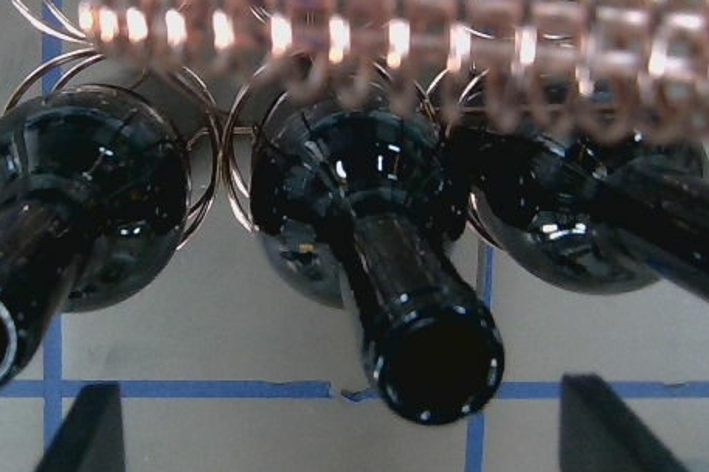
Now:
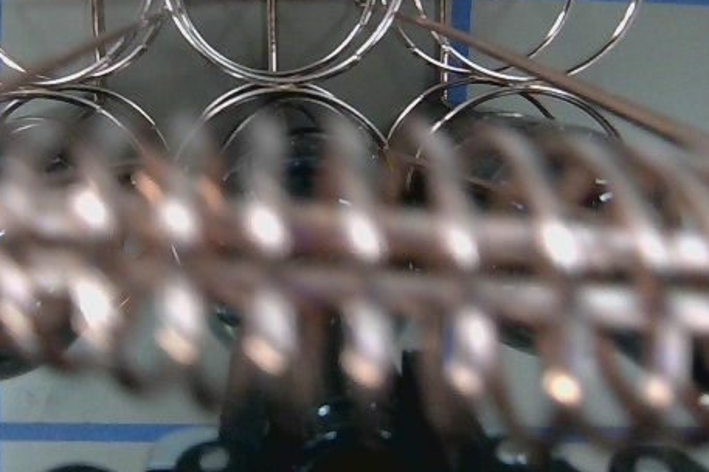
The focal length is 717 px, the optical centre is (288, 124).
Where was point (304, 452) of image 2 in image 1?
moved
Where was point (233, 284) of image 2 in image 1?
moved
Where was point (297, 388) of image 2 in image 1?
moved
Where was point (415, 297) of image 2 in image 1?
moved
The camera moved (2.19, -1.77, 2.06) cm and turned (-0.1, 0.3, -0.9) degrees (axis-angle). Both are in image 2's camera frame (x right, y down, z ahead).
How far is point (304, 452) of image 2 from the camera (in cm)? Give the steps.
Match in image 1: it moved, so can't triangulate
Estimated depth ≈ 12.0 cm
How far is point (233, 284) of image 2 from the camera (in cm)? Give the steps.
Match in image 1: it moved, so can't triangulate
Estimated depth ≈ 12.5 cm
